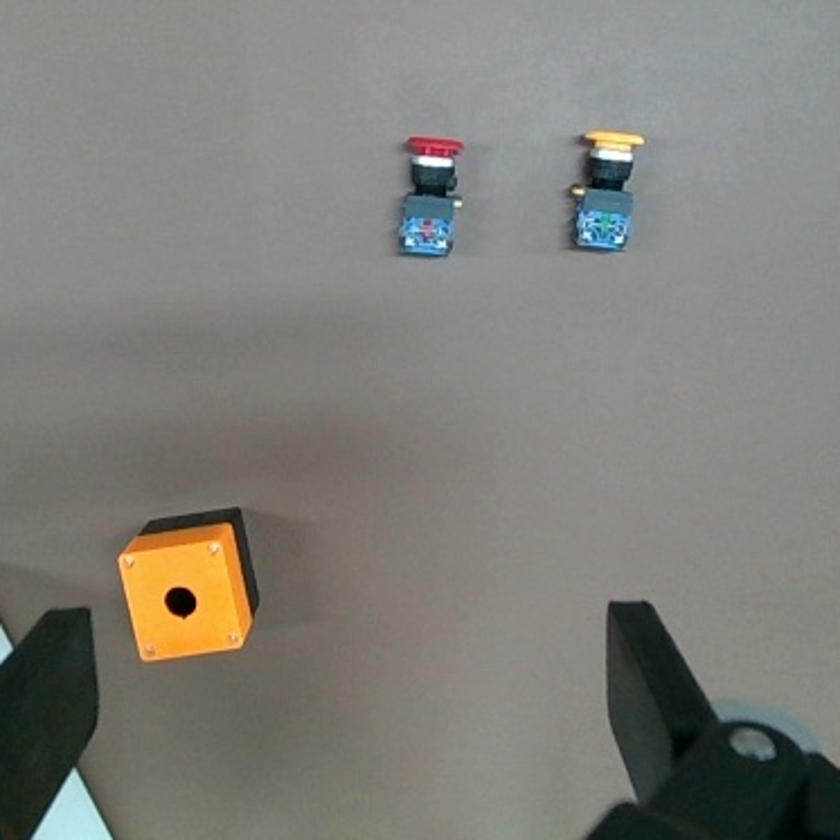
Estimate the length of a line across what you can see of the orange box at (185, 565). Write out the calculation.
True size ≈ 9.5 cm
Edges: (178, 516), (199, 654)
Apparent size = √((199 - 178)² + (654 - 516)²) = 140 px
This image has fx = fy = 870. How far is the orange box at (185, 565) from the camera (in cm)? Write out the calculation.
Distance = focal length × true size / apparent size = 870 × 9.5 / 140 = 59.0 cm
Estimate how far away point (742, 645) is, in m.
0.644
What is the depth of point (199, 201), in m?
0.608
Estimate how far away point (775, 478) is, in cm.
62.5
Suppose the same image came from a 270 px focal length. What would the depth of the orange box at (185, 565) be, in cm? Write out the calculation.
Distance = focal length × true size / apparent size = 270 × 9.5 / 140 = 18.3 cm
